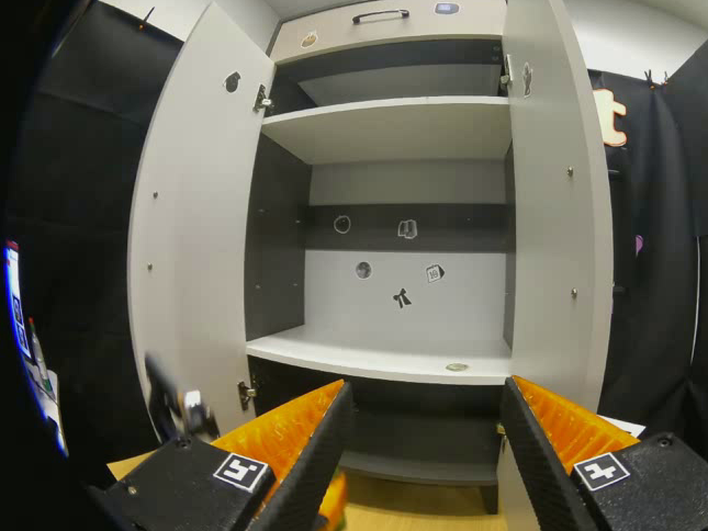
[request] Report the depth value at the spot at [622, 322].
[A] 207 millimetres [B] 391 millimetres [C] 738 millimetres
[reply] C
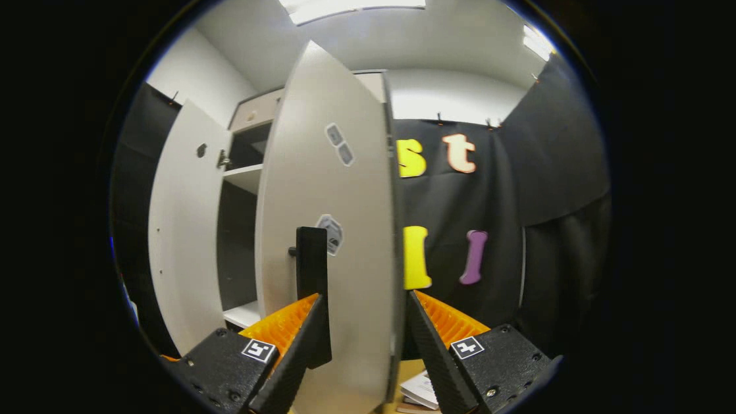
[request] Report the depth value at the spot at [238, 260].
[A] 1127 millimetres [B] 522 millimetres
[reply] B
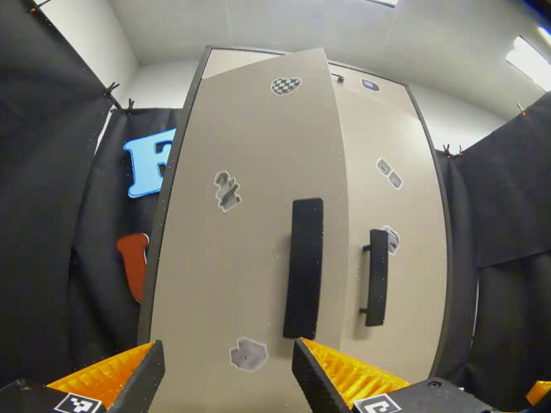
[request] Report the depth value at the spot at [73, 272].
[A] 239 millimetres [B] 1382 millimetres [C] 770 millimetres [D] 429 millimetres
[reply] C
